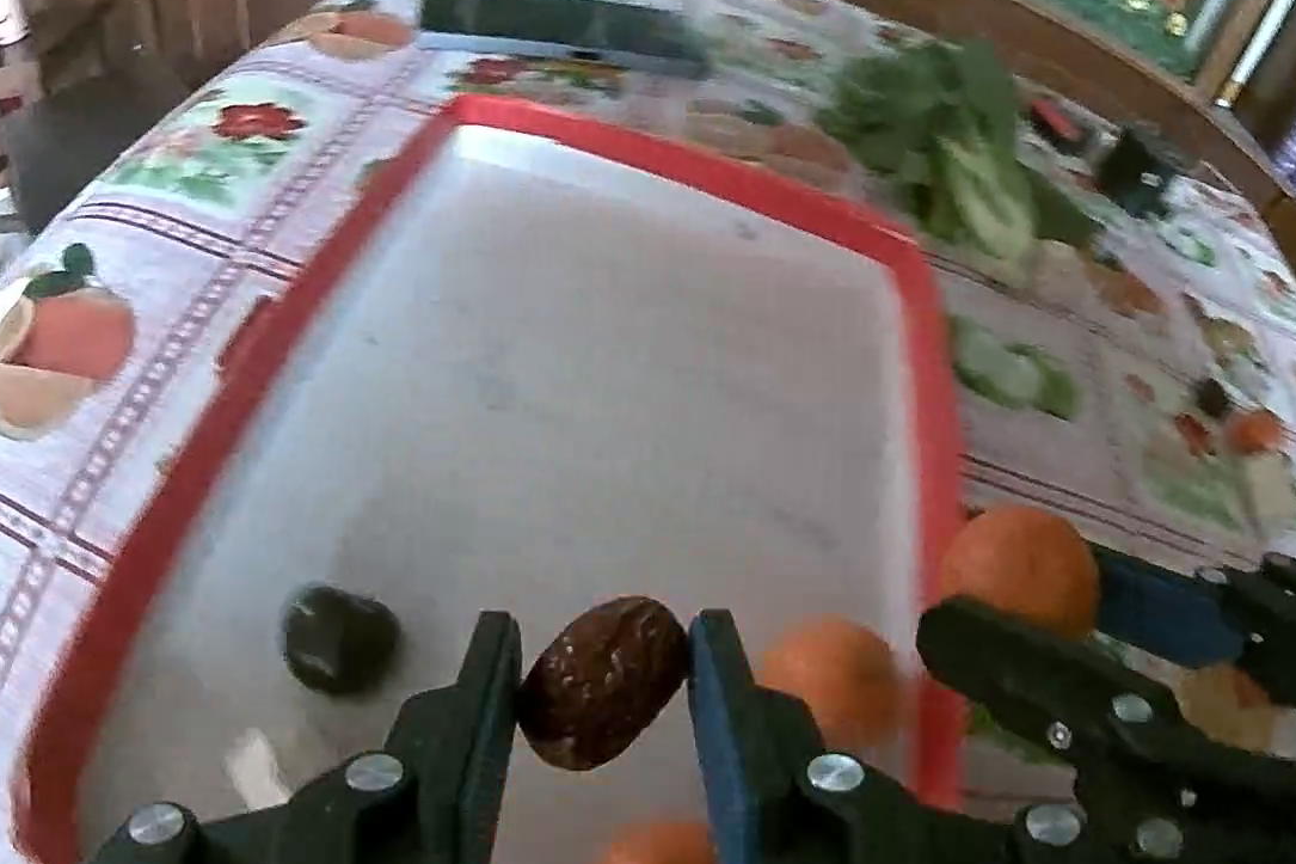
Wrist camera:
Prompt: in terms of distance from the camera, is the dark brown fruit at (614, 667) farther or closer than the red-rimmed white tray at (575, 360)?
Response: closer

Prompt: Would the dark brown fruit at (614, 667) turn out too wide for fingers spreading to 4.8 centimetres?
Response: No

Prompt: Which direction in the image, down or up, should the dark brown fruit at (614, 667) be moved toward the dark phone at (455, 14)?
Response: up

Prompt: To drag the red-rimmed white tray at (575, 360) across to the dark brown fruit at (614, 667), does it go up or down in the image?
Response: down

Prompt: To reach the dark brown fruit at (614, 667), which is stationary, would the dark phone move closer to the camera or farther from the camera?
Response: closer

